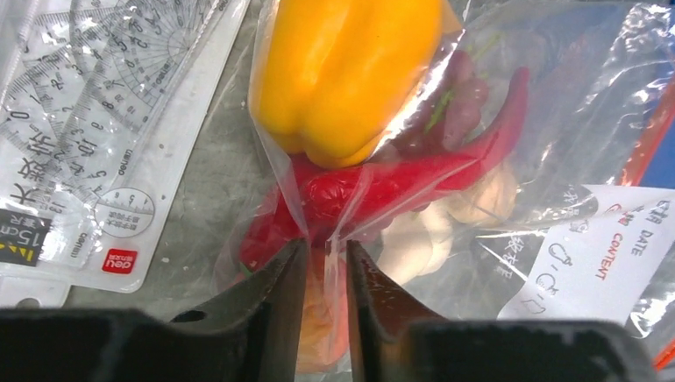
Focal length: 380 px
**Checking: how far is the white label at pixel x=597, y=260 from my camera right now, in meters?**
0.188 meters

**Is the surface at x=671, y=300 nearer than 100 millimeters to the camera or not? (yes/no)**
No

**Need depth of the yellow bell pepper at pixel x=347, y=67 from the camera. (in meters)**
0.133 meters

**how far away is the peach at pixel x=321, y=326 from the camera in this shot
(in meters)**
0.170 meters

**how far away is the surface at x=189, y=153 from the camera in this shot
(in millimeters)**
186 millimeters

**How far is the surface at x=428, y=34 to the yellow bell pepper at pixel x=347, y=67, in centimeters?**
3.3 centimeters

